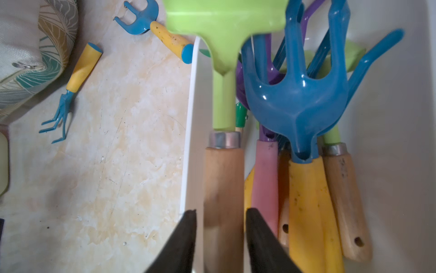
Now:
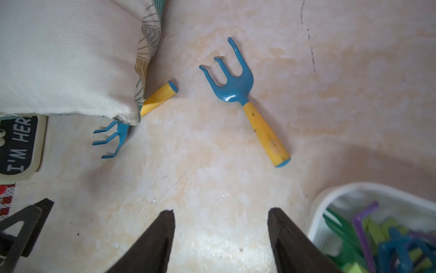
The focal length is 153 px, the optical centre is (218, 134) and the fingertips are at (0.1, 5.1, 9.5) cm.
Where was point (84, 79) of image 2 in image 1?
out of view
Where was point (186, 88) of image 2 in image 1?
[108, 45]
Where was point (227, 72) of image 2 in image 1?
[136, 11]
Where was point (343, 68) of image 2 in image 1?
out of view
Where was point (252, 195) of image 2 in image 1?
[178, 103]
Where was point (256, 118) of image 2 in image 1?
[159, 29]
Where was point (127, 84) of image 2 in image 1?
[26, 36]
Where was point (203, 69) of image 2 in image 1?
[117, 19]
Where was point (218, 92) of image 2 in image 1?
[130, 29]
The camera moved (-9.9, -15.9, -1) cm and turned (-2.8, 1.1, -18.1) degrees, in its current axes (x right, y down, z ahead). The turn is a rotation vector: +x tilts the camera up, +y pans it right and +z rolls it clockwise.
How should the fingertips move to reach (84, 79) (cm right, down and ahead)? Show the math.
Match in image 1: out of view, so can't triangulate
Estimated depth ≈ 20.2 cm
Right of the camera ≈ -17.9 cm
Down from the camera ≈ -6.8 cm
Offset = (right, down, depth) − fingertips = (-17.9, -6.8, 20.2) − (0.1, 5.1, 9.5) = (-18.0, -11.9, 10.7) cm
Is that point where the fingertips would close? no
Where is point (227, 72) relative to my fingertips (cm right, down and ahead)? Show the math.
Match in image 1: (136, 11)
Lens distortion: small
Corrected for the turn = (136, 11) rotated by (2.8, -1.1, 18.1) degrees = (174, -24)
Parallax in y = -24 − 72 = -96 px
Pixels from centre = -24 − 134 = -158 px
Depth = (focal length × move down − pixels from centre × move ahead) / parallax = (153 × (-15.9) − (-158) × (-1)) / (-96) = (-2432.7 − 158) / (-96) = -2590.7 / (-96) = 27.0 cm
Right of the camera ≈ 1.5 cm
Down from the camera ≈ -10.3 cm
Offset = (right, down, depth) − fingertips = (1.5, -10.3, 27.0) − (0.1, 5.1, 9.5) = (1.4, -15.4, 17.5) cm
Is that point where the fingertips would close? no
